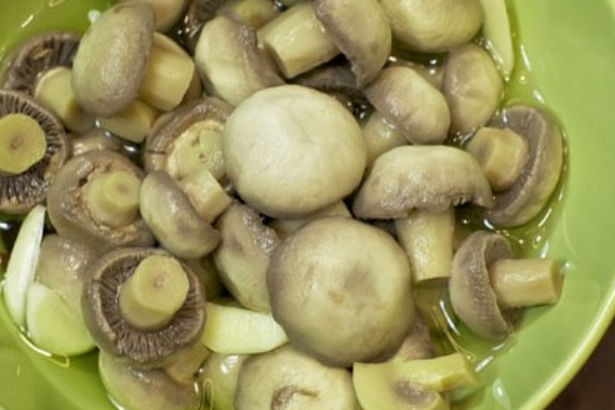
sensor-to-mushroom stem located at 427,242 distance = 40.9 cm
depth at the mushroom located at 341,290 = 38.6 cm
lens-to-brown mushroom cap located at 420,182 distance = 39.7 cm
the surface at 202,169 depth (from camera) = 41.2 cm
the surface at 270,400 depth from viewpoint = 39.7 cm
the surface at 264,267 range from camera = 40.0 cm
